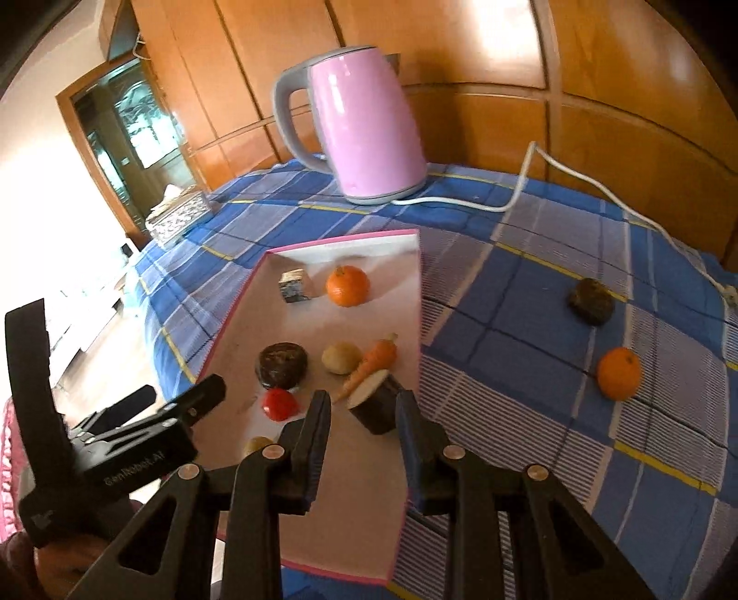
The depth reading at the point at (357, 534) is one hundred forty-one millimetres.
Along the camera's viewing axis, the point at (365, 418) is one hundred sixty-nine millimetres out.
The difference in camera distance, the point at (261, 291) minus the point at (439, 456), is two hundred forty-one millimetres.
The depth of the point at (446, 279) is two hundred sixty-three millimetres.
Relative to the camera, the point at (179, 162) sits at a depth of two thousand eight hundred ninety-seven millimetres.
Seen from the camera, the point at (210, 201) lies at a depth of seven hundred fifty-four millimetres.
